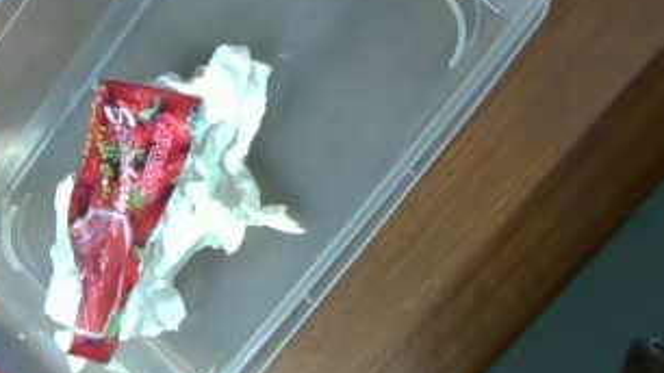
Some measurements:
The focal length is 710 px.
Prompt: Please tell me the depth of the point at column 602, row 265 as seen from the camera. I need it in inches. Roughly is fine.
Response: 14

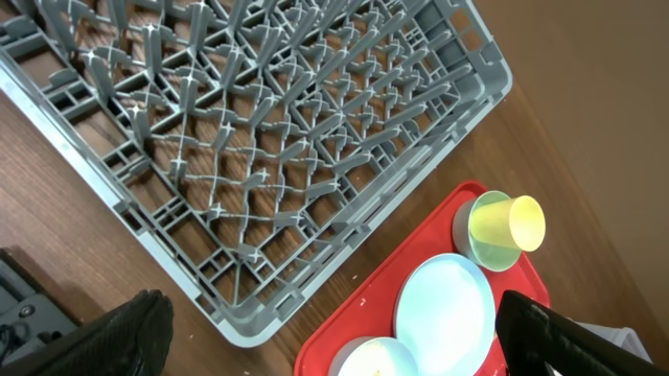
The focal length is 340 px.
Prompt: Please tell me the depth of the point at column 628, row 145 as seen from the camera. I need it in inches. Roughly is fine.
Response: 22

